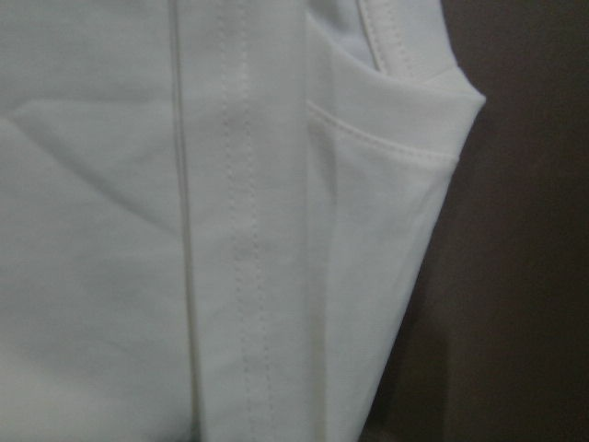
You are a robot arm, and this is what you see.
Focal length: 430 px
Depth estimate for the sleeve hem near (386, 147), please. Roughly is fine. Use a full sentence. The estimated depth of the sleeve hem near (386, 147) from the camera is 0.14 metres.
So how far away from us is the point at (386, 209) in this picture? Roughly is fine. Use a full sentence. Seen from the camera, the point at (386, 209) lies at a depth of 0.14 metres.
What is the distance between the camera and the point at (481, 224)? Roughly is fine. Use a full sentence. From the lens, the point at (481, 224) is about 0.15 metres away.
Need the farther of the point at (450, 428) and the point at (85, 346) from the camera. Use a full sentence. Of the point at (450, 428) and the point at (85, 346), the one farther from the camera is the point at (450, 428).
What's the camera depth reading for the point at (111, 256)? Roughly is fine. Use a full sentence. The range from the camera to the point at (111, 256) is 0.13 metres.
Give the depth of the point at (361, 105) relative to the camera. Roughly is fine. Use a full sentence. The z-distance from the camera to the point at (361, 105) is 0.14 metres.
